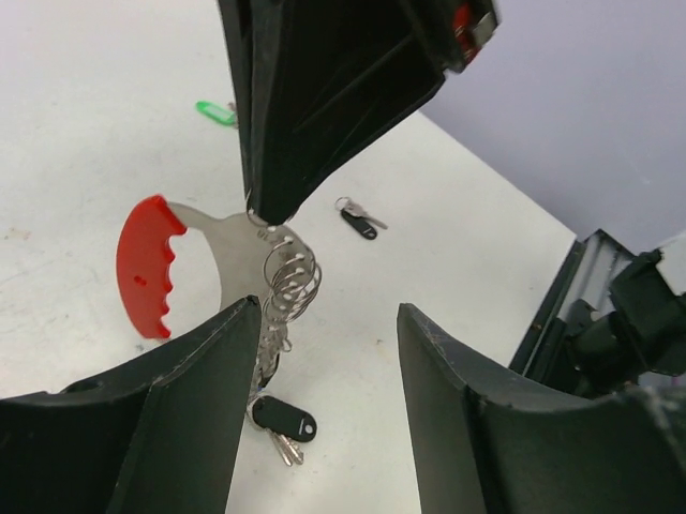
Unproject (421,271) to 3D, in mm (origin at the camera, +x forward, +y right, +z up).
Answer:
(450, 86, -10)

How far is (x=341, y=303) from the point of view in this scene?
381 mm

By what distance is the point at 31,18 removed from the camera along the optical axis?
0.46m

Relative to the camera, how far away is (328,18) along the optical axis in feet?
0.38

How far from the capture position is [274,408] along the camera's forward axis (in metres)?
0.29

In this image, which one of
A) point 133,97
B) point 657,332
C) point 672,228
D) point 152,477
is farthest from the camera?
point 672,228

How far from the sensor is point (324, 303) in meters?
0.37

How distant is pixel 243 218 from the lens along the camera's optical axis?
16.6cm

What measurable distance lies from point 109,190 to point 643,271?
46.6cm

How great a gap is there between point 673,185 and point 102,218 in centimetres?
70.2

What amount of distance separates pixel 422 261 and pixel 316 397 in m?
0.21

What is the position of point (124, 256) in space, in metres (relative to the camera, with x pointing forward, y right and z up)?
(0.206, -0.106, 0.003)

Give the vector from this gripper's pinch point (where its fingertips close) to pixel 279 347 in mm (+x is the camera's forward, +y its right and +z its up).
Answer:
(58, -25, -25)

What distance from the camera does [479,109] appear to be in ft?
2.25

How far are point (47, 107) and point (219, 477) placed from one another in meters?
0.43

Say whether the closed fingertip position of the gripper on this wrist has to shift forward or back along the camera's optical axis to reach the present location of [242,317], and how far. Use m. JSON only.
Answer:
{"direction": "back", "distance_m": 0.023}

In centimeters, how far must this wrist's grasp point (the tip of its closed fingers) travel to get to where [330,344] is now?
20.6

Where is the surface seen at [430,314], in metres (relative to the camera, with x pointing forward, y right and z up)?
(0.415, 0.088, -0.052)

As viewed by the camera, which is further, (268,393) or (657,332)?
(657,332)

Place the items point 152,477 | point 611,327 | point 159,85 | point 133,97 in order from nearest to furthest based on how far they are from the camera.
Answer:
1. point 152,477
2. point 611,327
3. point 133,97
4. point 159,85

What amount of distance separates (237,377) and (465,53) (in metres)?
0.12

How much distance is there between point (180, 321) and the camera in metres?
0.31

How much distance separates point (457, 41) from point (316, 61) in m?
0.04

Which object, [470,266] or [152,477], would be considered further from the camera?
[470,266]

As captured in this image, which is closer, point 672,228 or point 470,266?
point 470,266

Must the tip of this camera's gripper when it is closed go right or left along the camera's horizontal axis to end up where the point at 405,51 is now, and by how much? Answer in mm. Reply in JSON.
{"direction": "right", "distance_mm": 25}

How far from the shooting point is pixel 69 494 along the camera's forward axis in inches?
2.12
